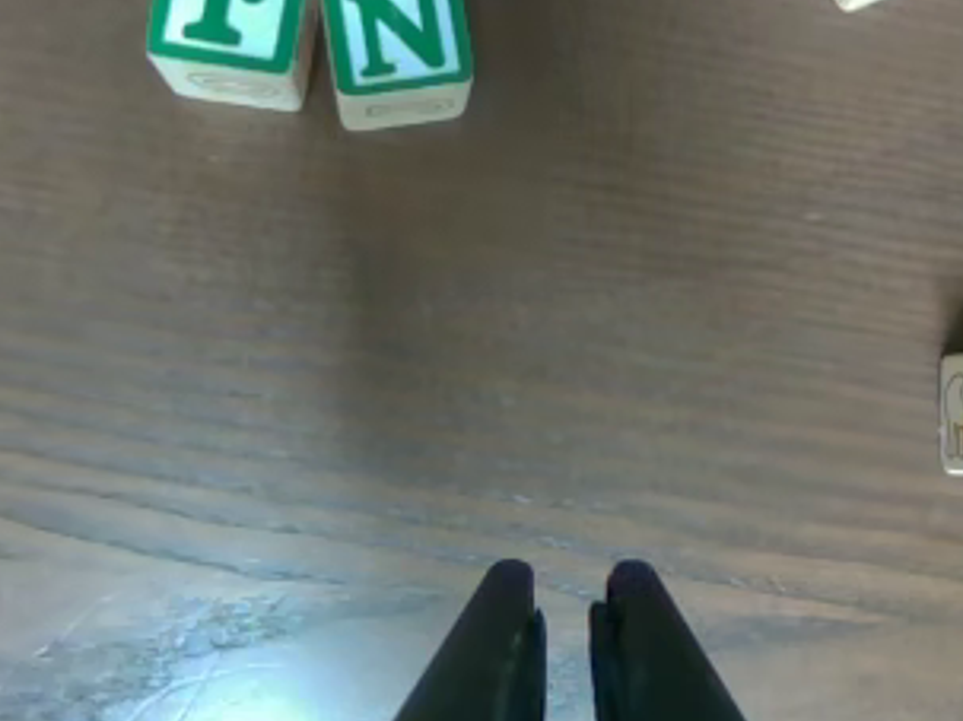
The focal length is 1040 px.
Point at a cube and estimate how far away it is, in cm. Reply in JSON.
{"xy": [230, 4], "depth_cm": 21.4}
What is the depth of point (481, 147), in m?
0.249
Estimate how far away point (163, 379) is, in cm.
23.2
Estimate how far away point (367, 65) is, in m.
0.217
